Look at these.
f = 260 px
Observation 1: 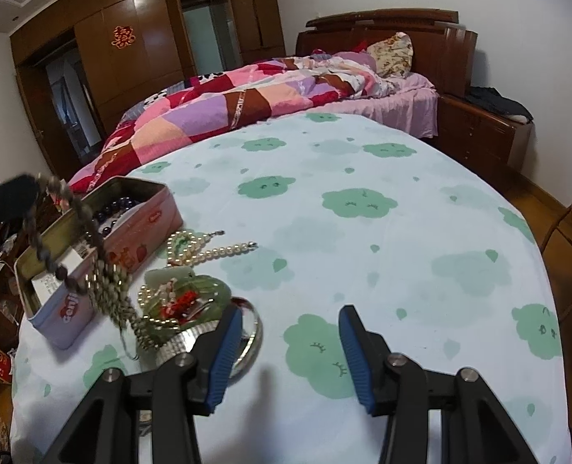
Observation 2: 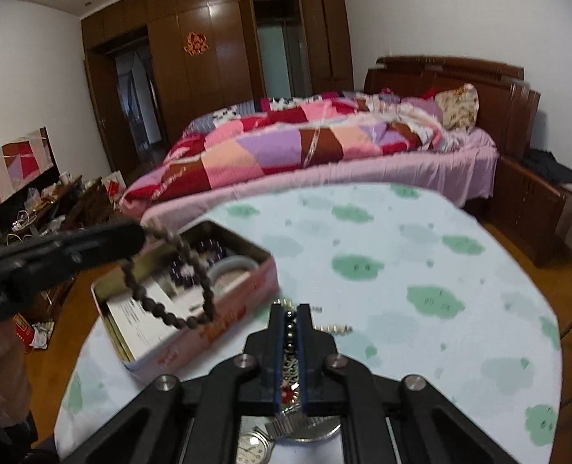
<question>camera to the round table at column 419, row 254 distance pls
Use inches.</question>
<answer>12.0 inches.</answer>
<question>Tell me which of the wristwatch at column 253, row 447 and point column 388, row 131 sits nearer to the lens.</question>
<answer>The wristwatch at column 253, row 447.</answer>
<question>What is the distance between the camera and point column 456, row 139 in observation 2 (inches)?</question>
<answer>43.7 inches.</answer>
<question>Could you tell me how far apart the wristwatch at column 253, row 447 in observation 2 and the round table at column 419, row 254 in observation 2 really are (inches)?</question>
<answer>11.5 inches.</answer>
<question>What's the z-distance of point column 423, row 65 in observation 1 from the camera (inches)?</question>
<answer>47.5 inches.</answer>
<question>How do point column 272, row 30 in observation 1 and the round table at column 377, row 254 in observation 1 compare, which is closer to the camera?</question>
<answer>The round table at column 377, row 254 in observation 1.</answer>
